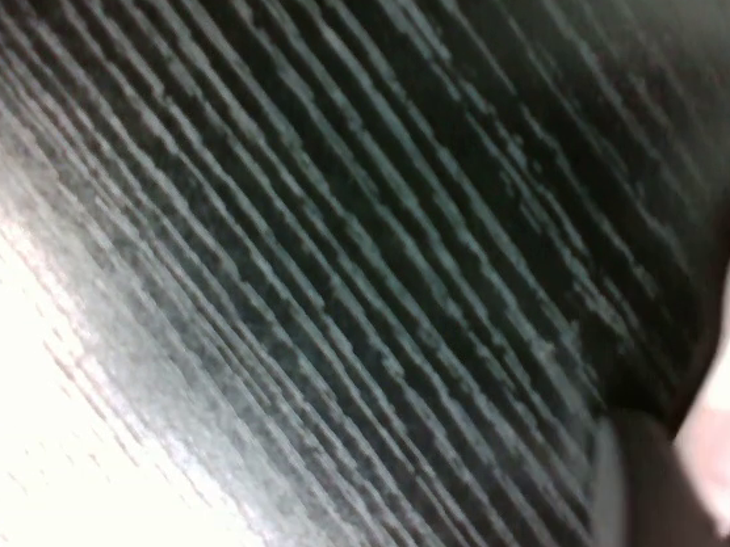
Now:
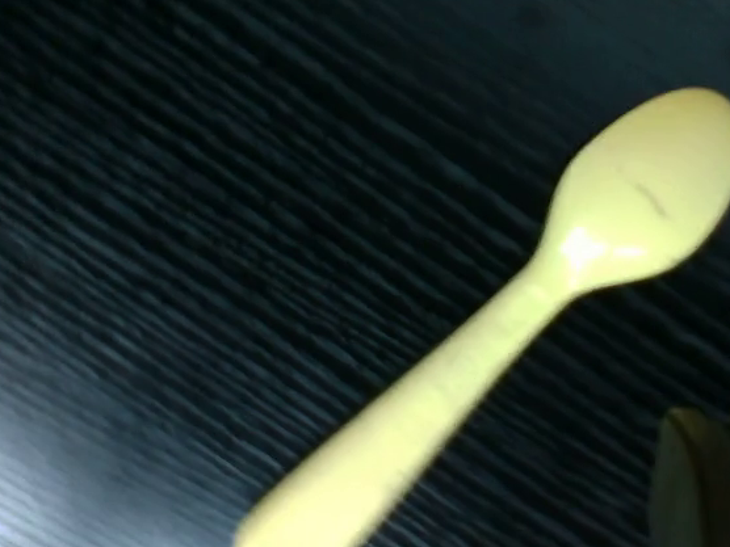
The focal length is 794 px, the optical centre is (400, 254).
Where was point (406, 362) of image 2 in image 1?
out of view
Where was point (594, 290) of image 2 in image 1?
out of view
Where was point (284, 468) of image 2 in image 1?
out of view
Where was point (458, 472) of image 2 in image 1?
out of view
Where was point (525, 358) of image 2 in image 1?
out of view
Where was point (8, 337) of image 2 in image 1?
out of view
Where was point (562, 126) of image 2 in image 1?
out of view
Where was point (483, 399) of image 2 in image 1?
out of view
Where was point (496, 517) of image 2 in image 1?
out of view
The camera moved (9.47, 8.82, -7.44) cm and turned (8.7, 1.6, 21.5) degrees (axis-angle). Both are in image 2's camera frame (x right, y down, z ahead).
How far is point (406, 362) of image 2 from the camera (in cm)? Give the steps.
Match in image 1: out of view, so can't triangulate
Depth by eye ≈ 20.0 cm
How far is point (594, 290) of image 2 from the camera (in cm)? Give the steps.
Match in image 1: out of view, so can't triangulate
Depth by eye ≈ 19.9 cm
